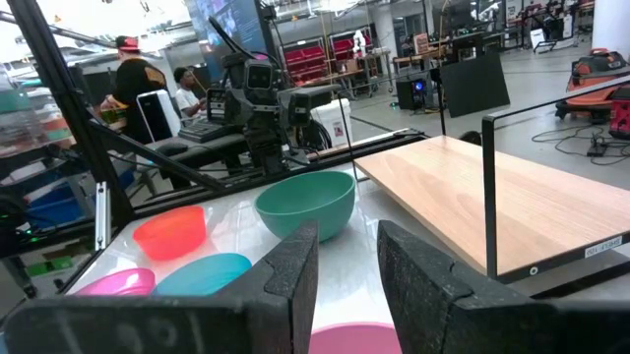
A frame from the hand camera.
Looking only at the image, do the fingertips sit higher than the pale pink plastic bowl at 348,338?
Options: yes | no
yes
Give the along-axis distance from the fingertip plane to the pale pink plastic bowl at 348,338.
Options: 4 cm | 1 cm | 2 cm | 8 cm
8 cm
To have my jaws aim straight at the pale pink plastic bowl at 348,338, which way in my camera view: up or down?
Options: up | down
down
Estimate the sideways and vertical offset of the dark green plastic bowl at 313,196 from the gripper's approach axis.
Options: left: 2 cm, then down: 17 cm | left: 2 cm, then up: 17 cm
left: 2 cm, then down: 17 cm
